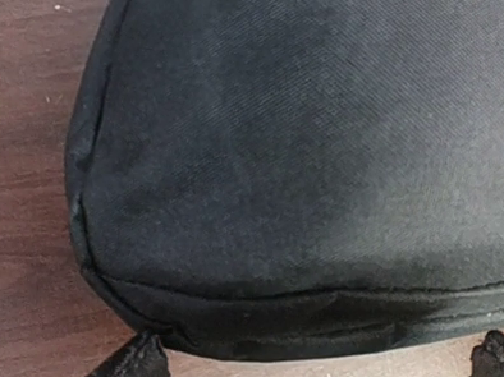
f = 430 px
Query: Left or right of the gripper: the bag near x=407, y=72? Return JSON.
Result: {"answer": "right"}
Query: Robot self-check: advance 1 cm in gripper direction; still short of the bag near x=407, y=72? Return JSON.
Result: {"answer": true}
